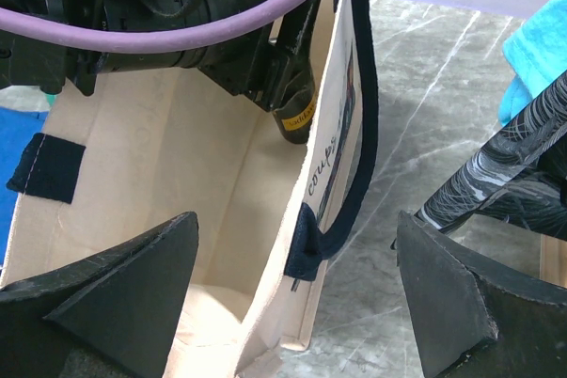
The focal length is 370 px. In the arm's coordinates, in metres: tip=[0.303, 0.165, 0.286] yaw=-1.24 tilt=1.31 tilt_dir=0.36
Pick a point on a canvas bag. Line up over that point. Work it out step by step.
Canvas bag: pixel (176, 147)
Spot straight below the gripper: (307, 246)
Offset right in the picture ≈ -0.136 m
Offset up in the picture ≈ 0.123 m
Picture right, in the arm's axes = (cos(yaw), sin(yaw)) = (cos(-1.24), sin(-1.24)) = (0.325, -0.946)
Picture up, in the arm's axes = (-sin(yaw), cos(yaw)) = (0.946, 0.325)
Move = offset right × picture right + offset up × picture up = -0.136 × (0.325, -0.946) + 0.123 × (0.946, 0.325) = (0.072, 0.169) m
New position = tip + move = (0.303, 0.165) + (0.072, 0.169) = (0.375, 0.334) m
Distance to move = √(0.072² + 0.169²) = 0.184 m
Lined up before the move (within 0.02 m)? 0.184 ≥ 0.02, so no
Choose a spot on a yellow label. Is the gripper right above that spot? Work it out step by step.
Yellow label: pixel (293, 123)
Spot straight below the gripper: (307, 246)
Offset right in the picture ≈ -0.036 m
Offset up in the picture ≈ 0.177 m
Picture right, in the arm's axes = (cos(yaw), sin(yaw)) = (cos(-1.24), sin(-1.24)) = (0.325, -0.946)
Picture up, in the arm's axes = (-sin(yaw), cos(yaw)) = (0.946, 0.325)
Move = offset right × picture right + offset up × picture up = -0.036 × (0.325, -0.946) + 0.177 × (0.946, 0.325) = (0.156, 0.092) m
New position = tip + move = (0.303, 0.165) + (0.156, 0.092) = (0.459, 0.257) m
Distance to move = √(0.156² + 0.092²) = 0.181 m
Lined up (within 0.02 m)? 0.181 ≥ 0.02, so no
